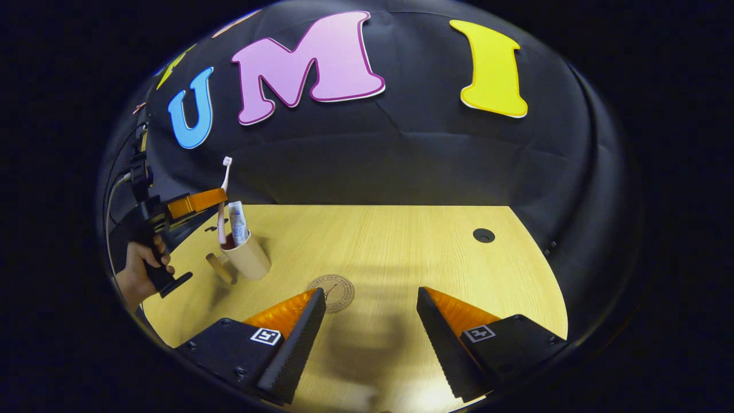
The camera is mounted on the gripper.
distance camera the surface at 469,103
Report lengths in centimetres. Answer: Approximately 28.1 cm
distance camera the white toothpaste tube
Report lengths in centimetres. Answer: Approximately 31.3 cm
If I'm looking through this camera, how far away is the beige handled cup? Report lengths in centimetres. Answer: Approximately 30.5 cm
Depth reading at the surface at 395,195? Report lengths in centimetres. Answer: Approximately 51.7 cm
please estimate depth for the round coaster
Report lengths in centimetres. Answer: Approximately 29.6 cm
